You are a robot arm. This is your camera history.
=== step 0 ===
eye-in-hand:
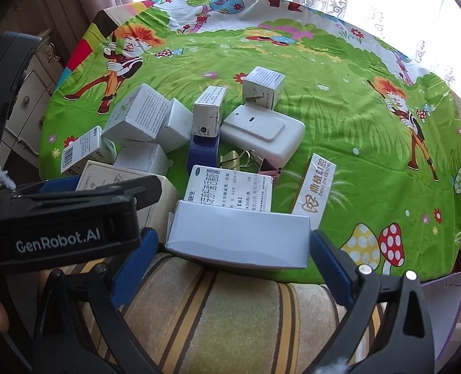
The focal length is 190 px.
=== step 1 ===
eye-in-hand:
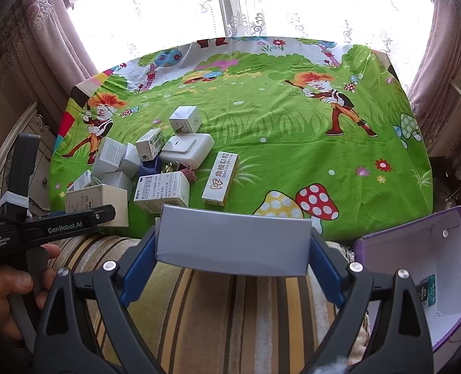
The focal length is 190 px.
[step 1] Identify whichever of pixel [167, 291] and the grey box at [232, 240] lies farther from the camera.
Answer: The more distant is pixel [167, 291].
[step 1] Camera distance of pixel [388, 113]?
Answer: I'd say 0.258 meters.
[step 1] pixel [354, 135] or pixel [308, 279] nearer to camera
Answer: I'd say pixel [308, 279].
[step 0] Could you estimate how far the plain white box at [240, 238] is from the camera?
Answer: 0.105 meters.
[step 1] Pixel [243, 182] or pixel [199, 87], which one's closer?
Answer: Pixel [243, 182], I think.
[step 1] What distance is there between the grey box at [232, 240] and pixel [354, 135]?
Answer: It comes to 0.306 meters.
